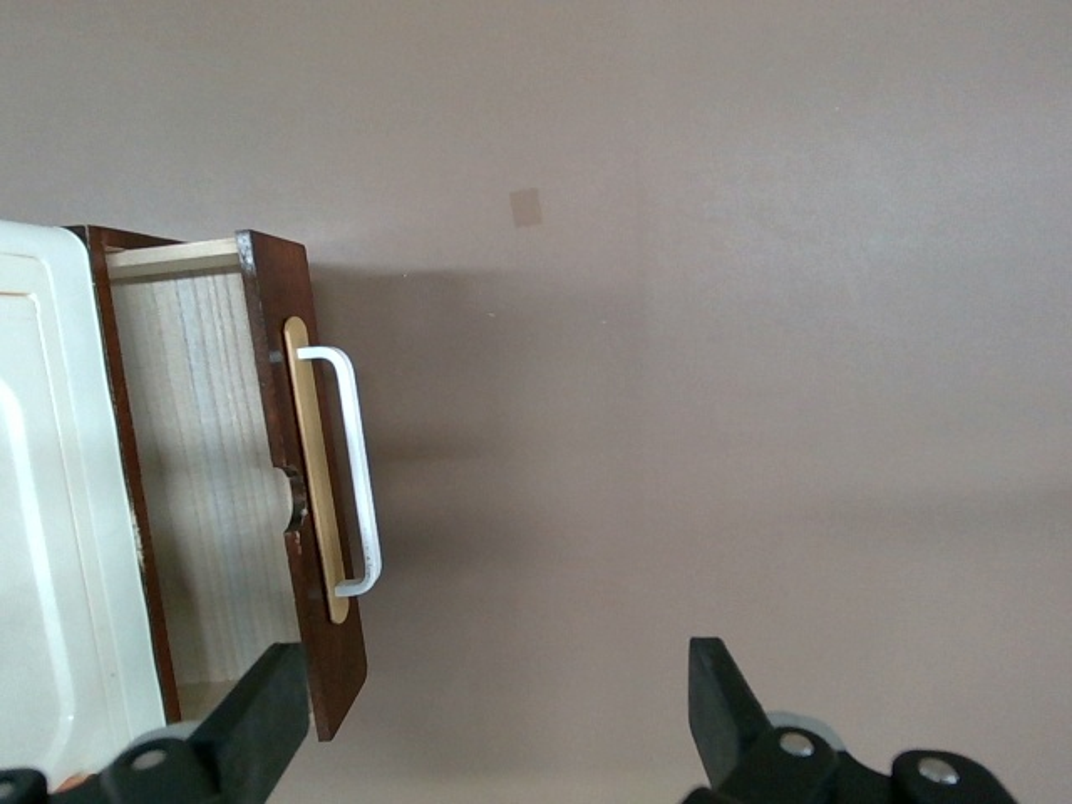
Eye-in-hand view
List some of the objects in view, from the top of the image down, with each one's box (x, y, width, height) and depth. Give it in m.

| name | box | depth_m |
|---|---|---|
| white plastic tray | [0, 221, 164, 563] | 0.342 |
| brown wooden drawer | [72, 226, 295, 513] | 0.431 |

